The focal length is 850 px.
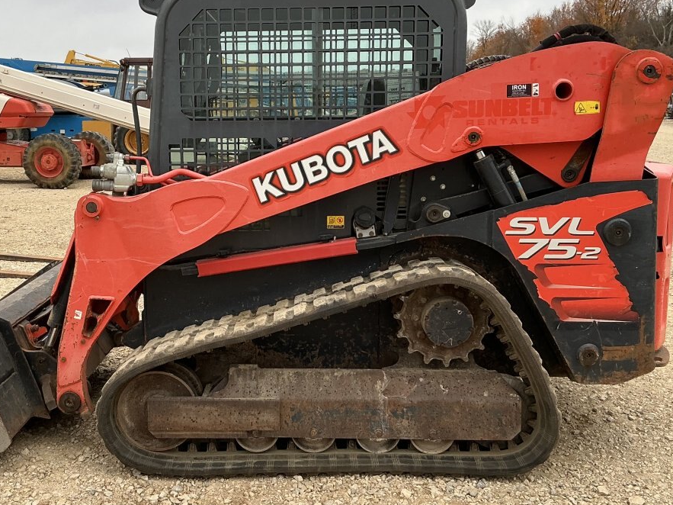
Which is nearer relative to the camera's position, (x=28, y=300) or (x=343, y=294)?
(x=343, y=294)

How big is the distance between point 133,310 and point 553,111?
224 cm

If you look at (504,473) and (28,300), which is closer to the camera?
(504,473)

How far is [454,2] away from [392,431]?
1941mm

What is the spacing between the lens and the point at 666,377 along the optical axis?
210 inches

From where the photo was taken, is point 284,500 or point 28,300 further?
point 28,300

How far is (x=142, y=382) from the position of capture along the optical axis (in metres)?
3.78

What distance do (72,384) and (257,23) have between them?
189 centimetres

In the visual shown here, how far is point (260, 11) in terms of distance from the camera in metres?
3.96

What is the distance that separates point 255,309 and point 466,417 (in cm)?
109

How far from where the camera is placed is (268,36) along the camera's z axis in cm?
398

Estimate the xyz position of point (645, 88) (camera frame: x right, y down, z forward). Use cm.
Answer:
(129, -69, 368)

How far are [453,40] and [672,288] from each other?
4613mm

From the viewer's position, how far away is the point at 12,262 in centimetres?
847

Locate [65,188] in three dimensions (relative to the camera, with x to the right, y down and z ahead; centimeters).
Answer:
(-495, -118, 1528)

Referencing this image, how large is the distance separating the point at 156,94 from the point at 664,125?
108 ft

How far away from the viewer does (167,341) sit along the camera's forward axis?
12.5ft

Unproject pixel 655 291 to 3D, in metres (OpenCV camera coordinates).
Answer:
(1.40, 0.17, 3.86)

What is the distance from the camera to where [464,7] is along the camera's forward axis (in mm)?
3965

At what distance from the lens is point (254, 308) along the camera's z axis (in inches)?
160

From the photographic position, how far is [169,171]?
4.05 m
